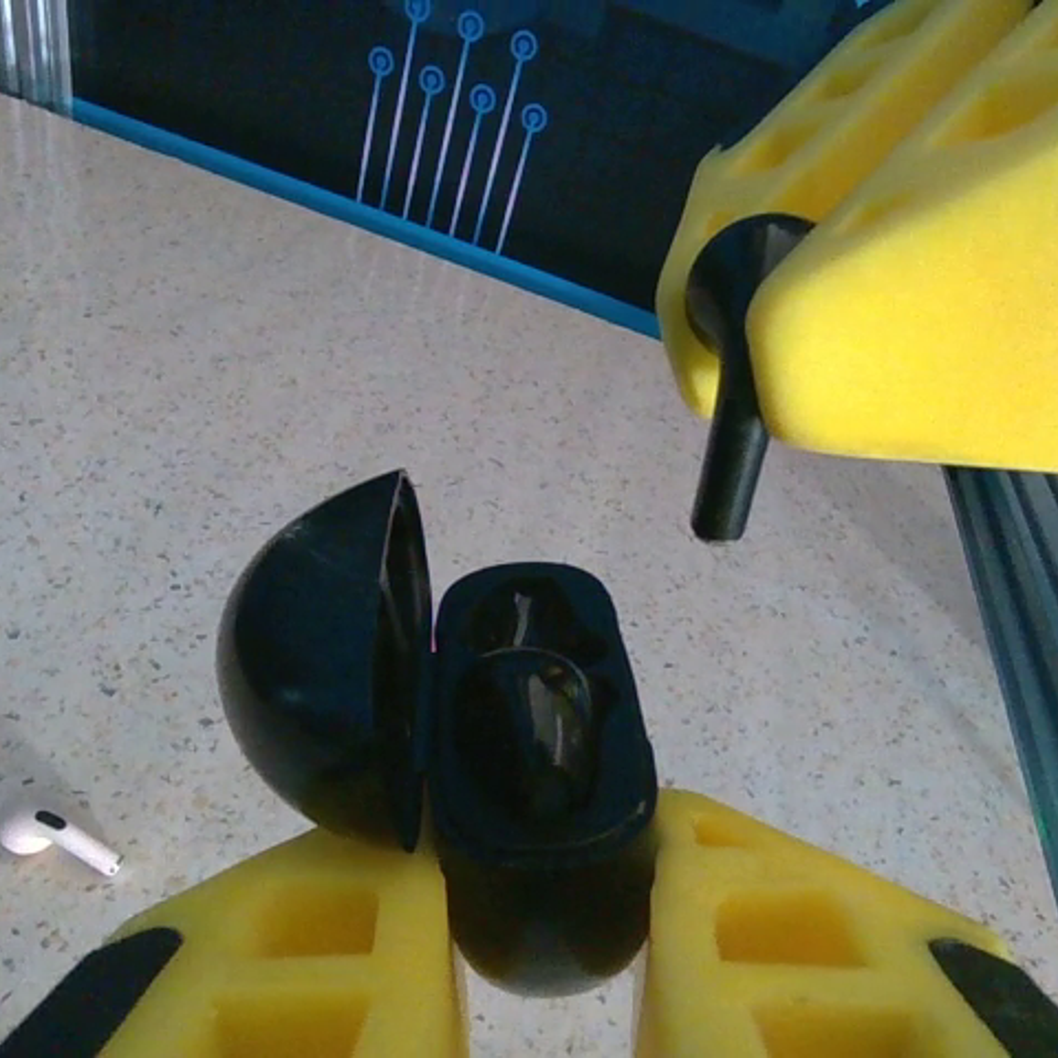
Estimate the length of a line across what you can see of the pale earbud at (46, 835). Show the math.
Actual span ≈ 2.8 cm
Edge pixels: (1, 825), (117, 853)
Apparent span = sqrt((117 - 1)^2 + (853 - 825)^2) = 119 px
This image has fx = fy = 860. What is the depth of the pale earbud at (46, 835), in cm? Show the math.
Depth = focal length * actual span / apparent span = 860 * 2.8 / 119 = 20.2 cm
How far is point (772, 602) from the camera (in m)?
0.385
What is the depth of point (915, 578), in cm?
43.2
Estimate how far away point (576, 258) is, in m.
0.614
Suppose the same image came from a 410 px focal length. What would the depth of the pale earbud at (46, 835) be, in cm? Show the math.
Depth = focal length * actual span / apparent span = 410 * 2.8 / 119 = 9.6 cm
